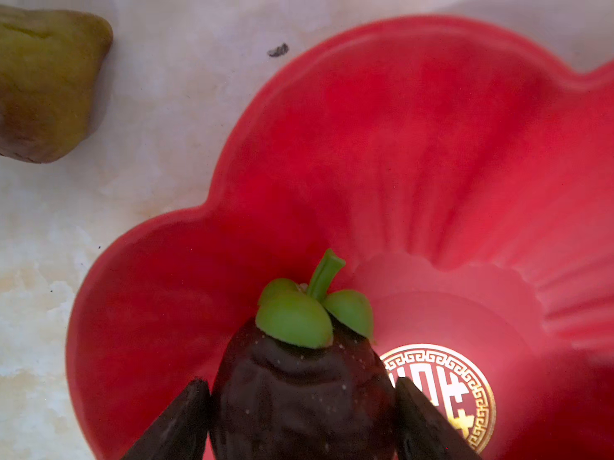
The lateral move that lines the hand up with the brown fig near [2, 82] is 3.6 inches to the left.
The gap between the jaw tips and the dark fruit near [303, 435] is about 0.9 inches.
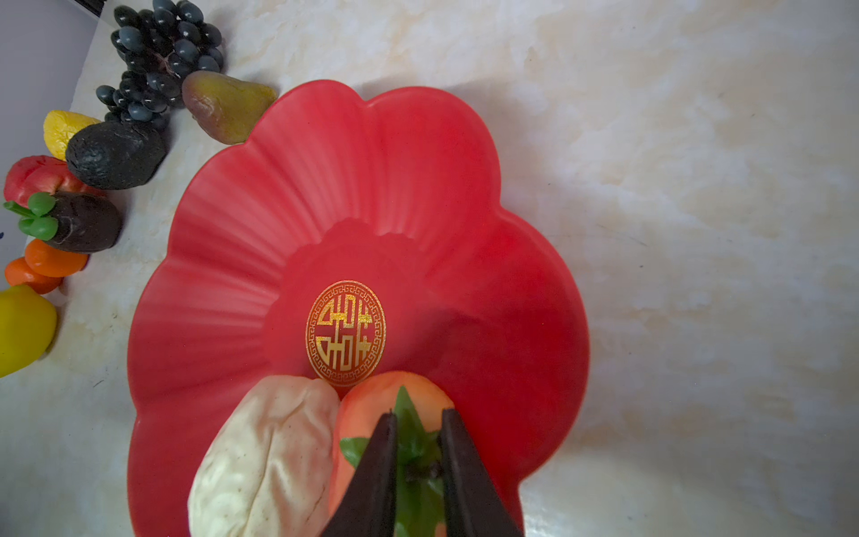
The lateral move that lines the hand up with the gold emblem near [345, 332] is 1.9 inches to the left.
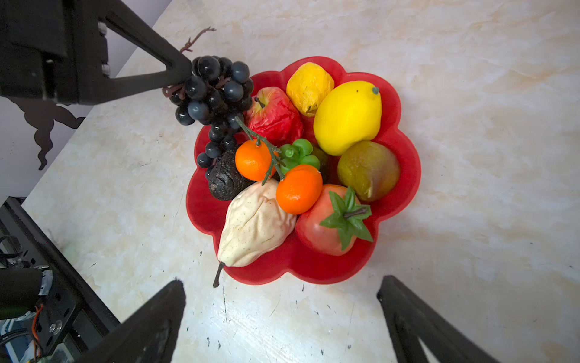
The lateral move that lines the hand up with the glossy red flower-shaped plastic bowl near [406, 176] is 4.3 inches to the right.
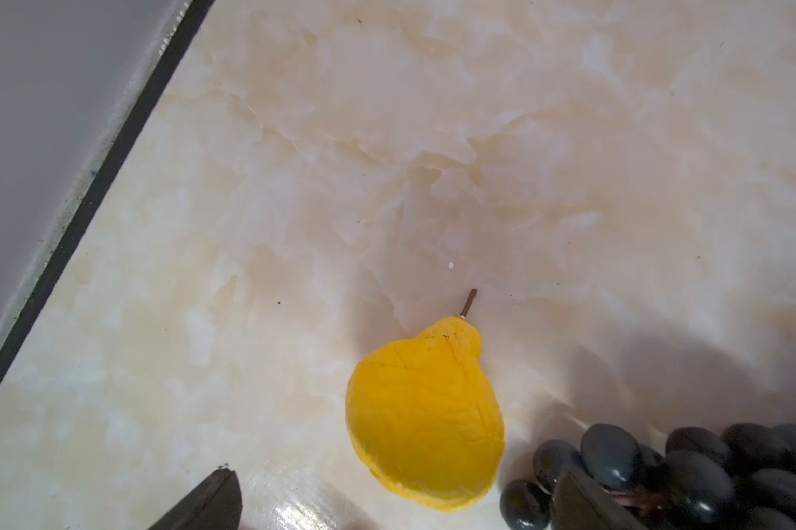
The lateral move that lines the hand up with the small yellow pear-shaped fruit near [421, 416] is 0.3 inches to the right.
